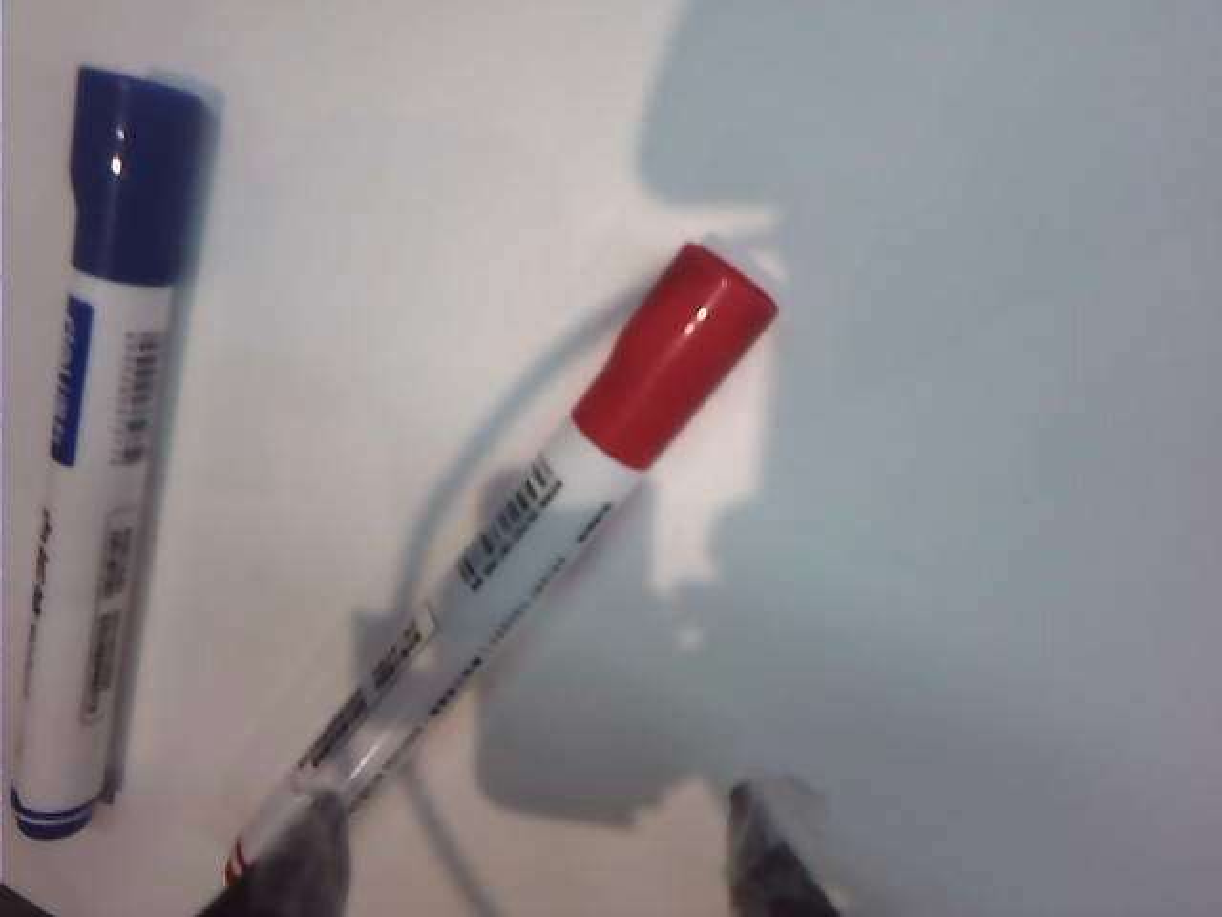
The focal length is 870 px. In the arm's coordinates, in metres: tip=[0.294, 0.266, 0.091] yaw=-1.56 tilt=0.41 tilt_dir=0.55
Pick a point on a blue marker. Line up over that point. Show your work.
Blue marker: pixel (138, 134)
Going straight down, the gripper lands at: (641, 619)
Offset right in the image ≈ -0.076 m
Offset up in the image ≈ 0.076 m
Image right, in the arm's axes = (cos(yaw), sin(yaw)) = (cos(-1.56), sin(-1.56)) = (0.011, -1.000)
Image up, in the arm's axes = (-sin(yaw), cos(yaw)) = (1.000, 0.011)
Move = offset right · image right + offset up · image up = -0.076 · (0.011, -1.000) + 0.076 · (1.000, 0.011) = (0.075, 0.077) m
Target = tip + move = (0.294, 0.266) + (0.075, 0.077) = (0.369, 0.343) m
Distance to move = √(0.075² + 0.077²) = 0.107 m
Lined up before the move (within 0.02 m)? 0.107 ≥ 0.02, so no
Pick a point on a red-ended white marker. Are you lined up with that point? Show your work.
Red-ended white marker: pixel (701, 314)
Going straight down, the gripper lands at: (641, 619)
Offset right in the image ≈ 0.011 m
Offset up in the image ≈ 0.051 m
Image right, in the arm's axes = (cos(yaw), sin(yaw)) = (cos(-1.56), sin(-1.56)) = (0.011, -1.000)
Image up, in the arm's axes = (-sin(yaw), cos(yaw)) = (1.000, 0.011)
Move = offset right · image right + offset up · image up = 0.011 · (0.011, -1.000) + 0.051 · (1.000, 0.011) = (0.051, -0.010) m
Target = tip + move = (0.294, 0.266) + (0.051, -0.010) = (0.345, 0.256) m
Distance to move = √(0.051² + (-0.010)²) = 0.052 m
Lined up (within 0.02 m)? 0.052 ≥ 0.02, so no
